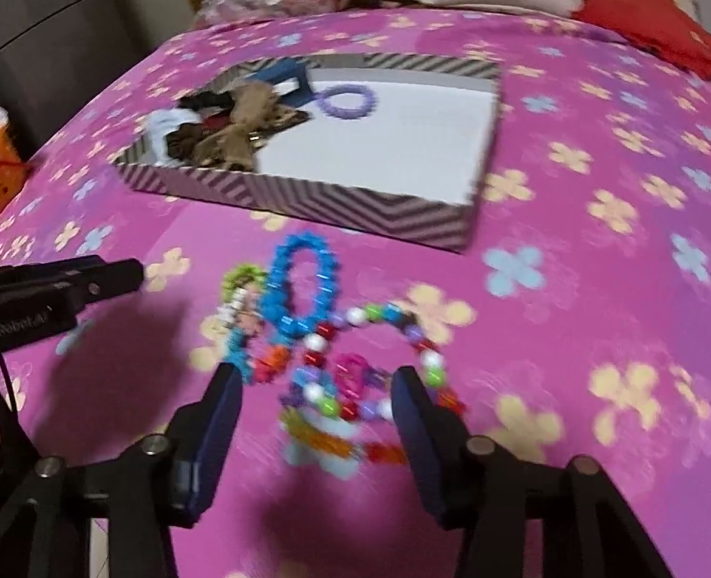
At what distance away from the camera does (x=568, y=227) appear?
212 millimetres

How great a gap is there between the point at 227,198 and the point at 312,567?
24.9cm

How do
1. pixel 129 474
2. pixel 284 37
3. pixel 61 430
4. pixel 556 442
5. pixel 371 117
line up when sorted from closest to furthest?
pixel 129 474, pixel 556 442, pixel 61 430, pixel 371 117, pixel 284 37

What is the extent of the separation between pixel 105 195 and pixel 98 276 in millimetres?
260

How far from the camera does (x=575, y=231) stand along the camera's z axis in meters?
0.209

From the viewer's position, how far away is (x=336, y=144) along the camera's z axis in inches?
11.81

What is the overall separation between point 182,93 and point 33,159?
39.9cm

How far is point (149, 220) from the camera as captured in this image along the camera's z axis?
0.287 m

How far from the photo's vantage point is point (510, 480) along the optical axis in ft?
0.216

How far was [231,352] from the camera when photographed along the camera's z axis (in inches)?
7.53

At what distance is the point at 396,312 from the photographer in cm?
18.9

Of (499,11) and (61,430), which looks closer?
(61,430)

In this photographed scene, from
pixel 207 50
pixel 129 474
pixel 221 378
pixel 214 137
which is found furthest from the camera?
pixel 207 50

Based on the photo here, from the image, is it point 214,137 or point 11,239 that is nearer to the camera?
point 214,137

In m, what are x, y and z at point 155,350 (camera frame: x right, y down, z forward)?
(-0.123, 0.039, 0.205)

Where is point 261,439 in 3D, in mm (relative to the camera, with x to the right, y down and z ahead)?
(-44, 73, 165)

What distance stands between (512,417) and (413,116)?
26.5cm

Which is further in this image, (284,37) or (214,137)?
(284,37)

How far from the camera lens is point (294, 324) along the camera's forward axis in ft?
0.613

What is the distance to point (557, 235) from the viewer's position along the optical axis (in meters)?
0.210

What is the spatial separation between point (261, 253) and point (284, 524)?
0.544 ft

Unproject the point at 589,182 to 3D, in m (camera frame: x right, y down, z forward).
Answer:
(0.180, -0.077, 0.233)

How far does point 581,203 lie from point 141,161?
403mm
